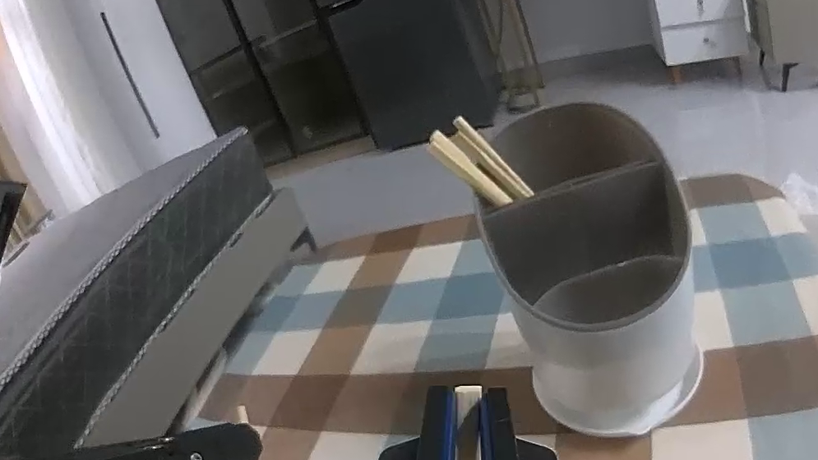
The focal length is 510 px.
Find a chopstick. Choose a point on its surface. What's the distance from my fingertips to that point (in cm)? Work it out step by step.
Where the fingertips would meet: at (472, 411), depth ≈ 12.9 cm
Chopstick: at (439, 144), depth ≈ 26.4 cm
Ahead = object depth − fingertip depth = 26.4 − 12.9 = 13.5 cm
Right of the fingertips ≈ -1.7 cm
Down from the fingertips ≈ -10.5 cm
Distance = √(ahead² + right² + down²) = √(13.5² + (-1.7)² + (-10.5)²) = 17.2 cm
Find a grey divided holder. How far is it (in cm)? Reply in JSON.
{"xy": [589, 255], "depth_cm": 29.1}
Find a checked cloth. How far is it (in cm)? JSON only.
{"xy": [791, 452], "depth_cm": 24.3}
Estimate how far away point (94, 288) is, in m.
0.705
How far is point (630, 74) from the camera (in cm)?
194.7
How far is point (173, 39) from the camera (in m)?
1.881
